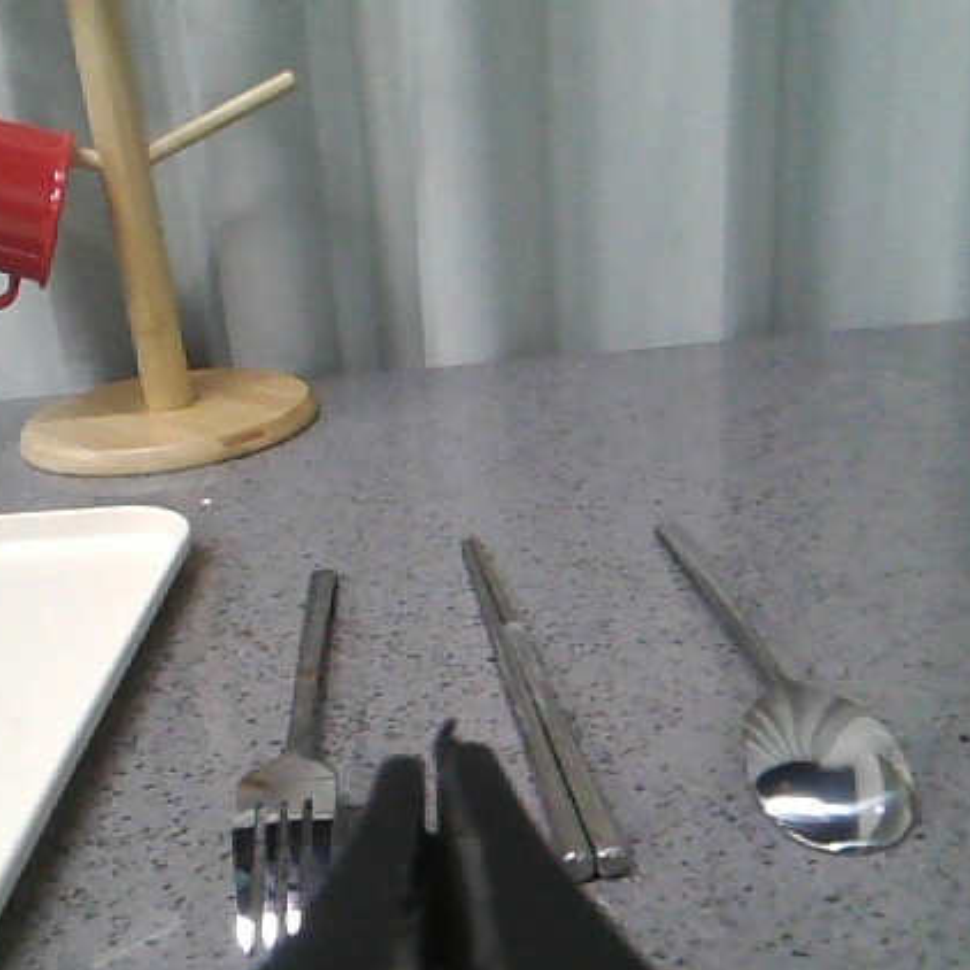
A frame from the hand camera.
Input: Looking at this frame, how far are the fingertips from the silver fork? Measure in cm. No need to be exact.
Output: 16
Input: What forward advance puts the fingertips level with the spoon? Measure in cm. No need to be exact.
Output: 13
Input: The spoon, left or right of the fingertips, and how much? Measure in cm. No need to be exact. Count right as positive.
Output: 9
